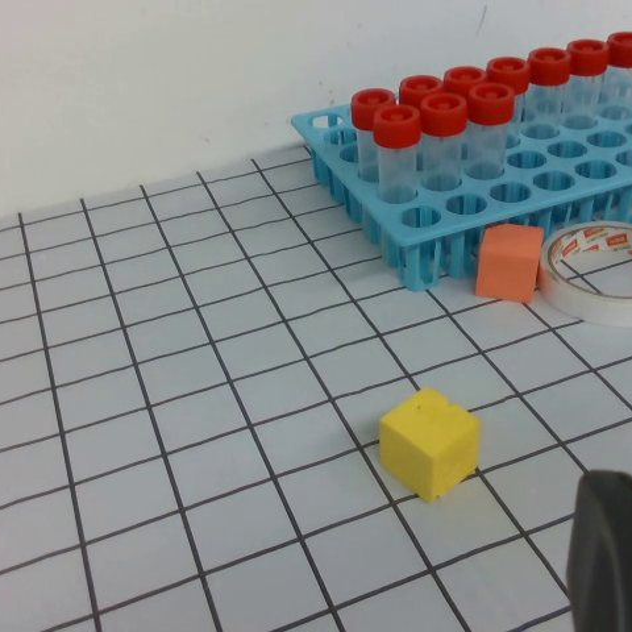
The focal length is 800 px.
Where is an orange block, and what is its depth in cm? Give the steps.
Position in the image: (510, 249)
Edge pixels: (503, 299), (514, 224)
Size in pixels = √((514 - 503)² + (299 - 224)²) = 76 px
True size ≈ 4.9 cm
Distance = focal length × true size / size in pixels = 800 × 4.9 / 76 = 51.6 cm
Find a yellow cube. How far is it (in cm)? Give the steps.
Position in the image: (428, 435)
Edge pixels: (390, 472), (469, 413)
Size in pixels = √((469 - 390)² + (472 - 413)²) = 99 px
True size ≈ 5.0 cm
Distance = focal length × true size / size in pixels = 800 × 5.0 / 99 = 40.4 cm
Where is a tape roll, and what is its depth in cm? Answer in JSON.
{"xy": [572, 299], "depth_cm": 49.7}
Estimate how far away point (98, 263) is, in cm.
57.5
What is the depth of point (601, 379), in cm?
45.3
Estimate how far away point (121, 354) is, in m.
0.490
